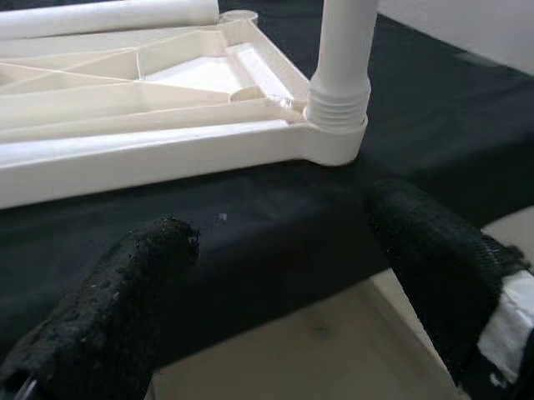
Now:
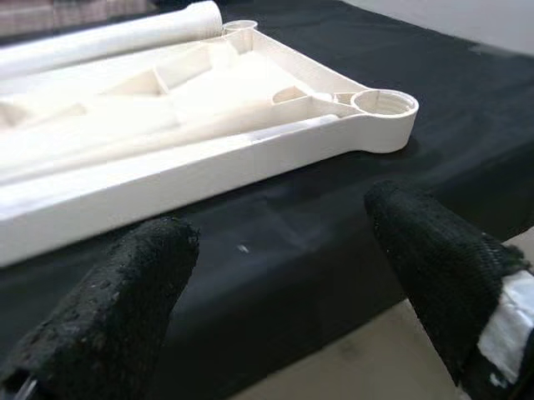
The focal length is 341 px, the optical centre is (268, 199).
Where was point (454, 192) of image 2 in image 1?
hidden
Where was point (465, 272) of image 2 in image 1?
on the gripper
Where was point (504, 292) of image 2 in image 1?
on the gripper
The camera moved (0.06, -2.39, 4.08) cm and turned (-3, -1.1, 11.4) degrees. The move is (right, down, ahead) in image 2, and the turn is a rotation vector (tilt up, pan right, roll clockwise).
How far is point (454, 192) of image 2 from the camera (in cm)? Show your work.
In image 1: hidden, so can't triangulate
Depth by eye ≈ 24.5 cm
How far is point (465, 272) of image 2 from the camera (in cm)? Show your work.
In image 1: it moves with the camera, so can't triangulate
Depth by eye ≈ 6.3 cm
